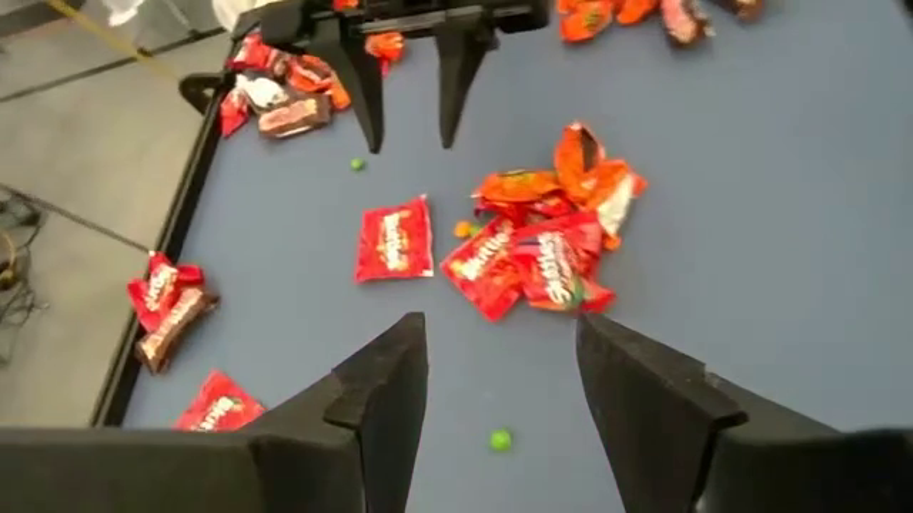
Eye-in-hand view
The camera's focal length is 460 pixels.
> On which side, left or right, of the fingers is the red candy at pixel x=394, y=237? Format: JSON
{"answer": "left"}
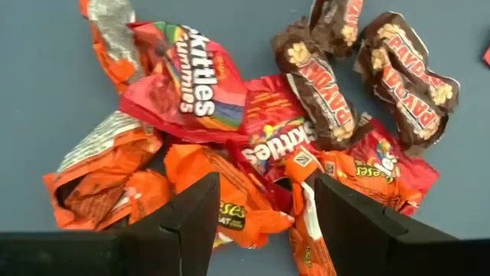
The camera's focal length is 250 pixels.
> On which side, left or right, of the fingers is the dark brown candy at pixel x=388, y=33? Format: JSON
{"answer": "right"}
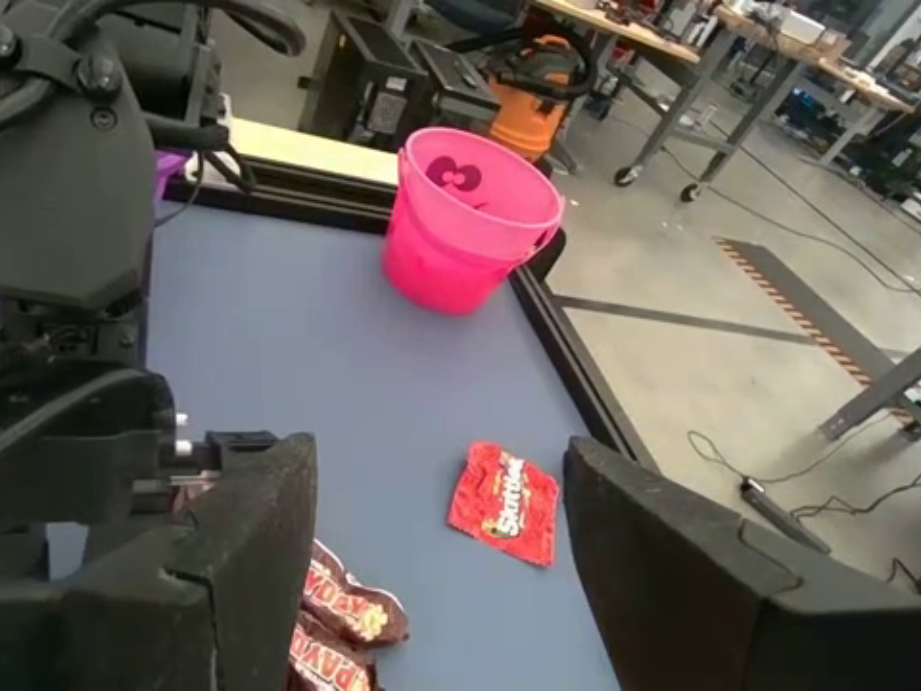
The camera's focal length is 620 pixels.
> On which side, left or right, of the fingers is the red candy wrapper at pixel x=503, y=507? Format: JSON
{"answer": "right"}
